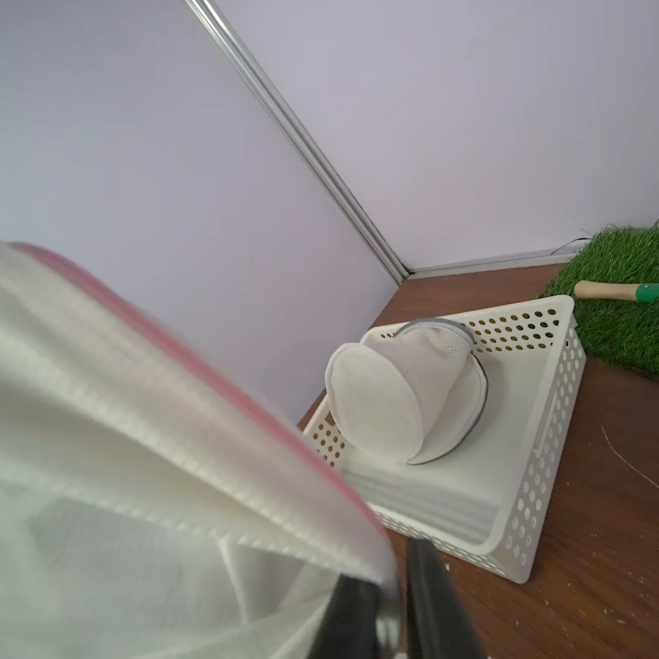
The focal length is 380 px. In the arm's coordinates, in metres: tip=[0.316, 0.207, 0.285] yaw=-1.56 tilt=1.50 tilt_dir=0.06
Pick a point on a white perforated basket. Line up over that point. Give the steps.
White perforated basket: pixel (470, 501)
Spot straight below the gripper: below the picture
Error right in the picture: about -0.076 m
Error up in the picture: about 0.212 m
Picture right, in the arm's axes = (cos(yaw), sin(yaw)) = (cos(-1.56), sin(-1.56)) = (0.011, -1.000)
Picture up, in the arm's axes = (-sin(yaw), cos(yaw)) = (1.000, 0.011)
Move = error right * picture right + error up * picture up = -0.076 * (0.011, -1.000) + 0.212 * (1.000, 0.011) = (0.211, 0.078) m
New position = tip + move = (0.316, 0.207) + (0.211, 0.078) = (0.527, 0.285) m
Distance to move = sqrt(0.211^2 + 0.078^2) = 0.225 m
Lined up before the move (within 0.02 m)? 0.225 >= 0.02, so no
